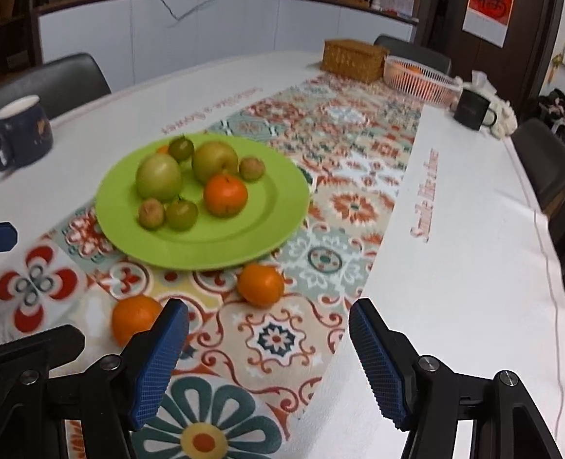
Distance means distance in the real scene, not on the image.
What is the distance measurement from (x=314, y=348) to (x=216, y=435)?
0.093m

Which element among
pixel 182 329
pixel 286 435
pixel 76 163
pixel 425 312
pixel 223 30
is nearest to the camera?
pixel 182 329

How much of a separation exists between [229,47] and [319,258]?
157.9cm

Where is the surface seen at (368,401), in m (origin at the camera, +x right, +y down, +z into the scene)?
(0.061, 0.120, 0.179)

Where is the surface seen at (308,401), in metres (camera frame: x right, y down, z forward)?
(0.018, 0.114, 0.176)

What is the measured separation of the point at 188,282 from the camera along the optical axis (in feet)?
0.762

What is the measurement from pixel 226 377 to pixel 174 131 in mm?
359

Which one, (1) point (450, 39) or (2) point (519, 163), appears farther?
(1) point (450, 39)

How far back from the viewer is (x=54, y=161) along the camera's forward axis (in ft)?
1.083

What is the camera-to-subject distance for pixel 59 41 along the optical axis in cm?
64.8

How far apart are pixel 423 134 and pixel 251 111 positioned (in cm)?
34.3

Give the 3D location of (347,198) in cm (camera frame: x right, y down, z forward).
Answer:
(7.4, -3.5, 34.0)

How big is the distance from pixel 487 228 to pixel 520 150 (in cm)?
50.5

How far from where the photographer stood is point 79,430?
12.9 cm

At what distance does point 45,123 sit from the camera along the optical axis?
0.315 m

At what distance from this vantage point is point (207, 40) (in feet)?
4.126

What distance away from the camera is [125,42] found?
0.888 metres

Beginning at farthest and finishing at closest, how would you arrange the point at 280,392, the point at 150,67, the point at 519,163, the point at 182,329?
the point at 150,67
the point at 519,163
the point at 280,392
the point at 182,329

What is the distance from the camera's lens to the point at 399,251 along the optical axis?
11.42 inches

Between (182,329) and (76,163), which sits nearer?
(182,329)

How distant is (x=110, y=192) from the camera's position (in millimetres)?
270

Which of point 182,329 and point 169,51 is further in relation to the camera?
point 169,51

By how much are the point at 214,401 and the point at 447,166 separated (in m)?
0.486
